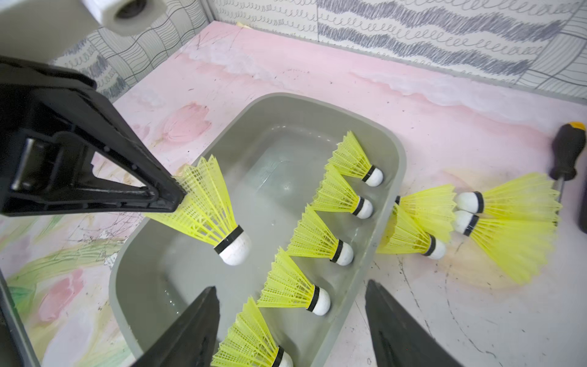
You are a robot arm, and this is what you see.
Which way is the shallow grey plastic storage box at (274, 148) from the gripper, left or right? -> left
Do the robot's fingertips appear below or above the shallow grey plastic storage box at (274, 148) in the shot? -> below
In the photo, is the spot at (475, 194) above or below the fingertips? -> above
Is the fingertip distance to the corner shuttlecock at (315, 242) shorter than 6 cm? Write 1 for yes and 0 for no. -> 0
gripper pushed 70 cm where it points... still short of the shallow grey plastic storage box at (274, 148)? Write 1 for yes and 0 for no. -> 0
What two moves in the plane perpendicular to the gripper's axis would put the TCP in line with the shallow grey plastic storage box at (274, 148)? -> 3.2 cm left, 2.9 cm down
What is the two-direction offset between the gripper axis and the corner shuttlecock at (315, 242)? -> 2.7 cm right, 8.0 cm down
